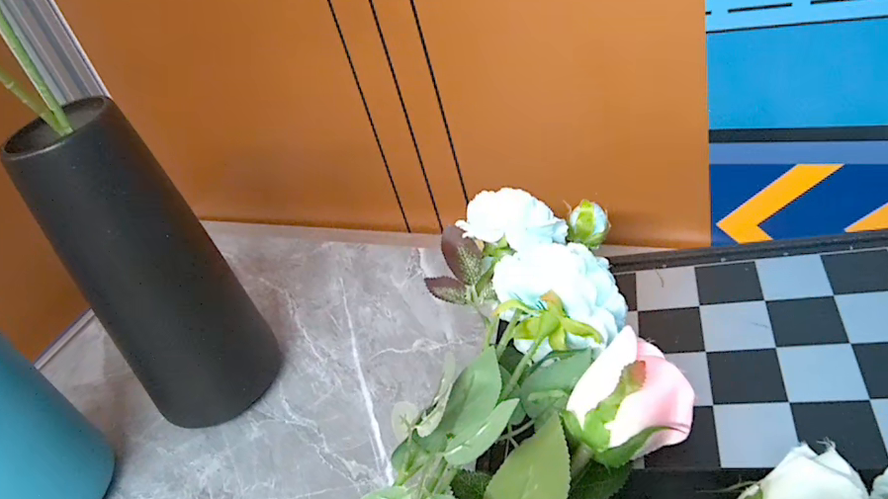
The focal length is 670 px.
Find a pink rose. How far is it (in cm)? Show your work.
Position in the image: (632, 394)
Edges: (591, 448), (671, 364)
Span in pixels = sqrt((671 - 591)^2 + (448 - 364)^2) = 116 px
Physical span: about 5.3 cm
Distance = focal length * physical span / span in pixels = 670 * 5.3 / 116 = 30.6 cm
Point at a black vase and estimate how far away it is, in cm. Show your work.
Position in the image: (191, 332)
Edges: (60, 136), (241, 411)
Span in pixels = sqrt((241 - 60)^2 + (411 - 136)^2) = 329 px
Physical span: about 20.3 cm
Distance = focal length * physical span / span in pixels = 670 * 20.3 / 329 = 41.3 cm
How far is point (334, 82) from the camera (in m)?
0.563
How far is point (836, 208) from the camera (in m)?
0.453
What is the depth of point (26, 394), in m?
0.413
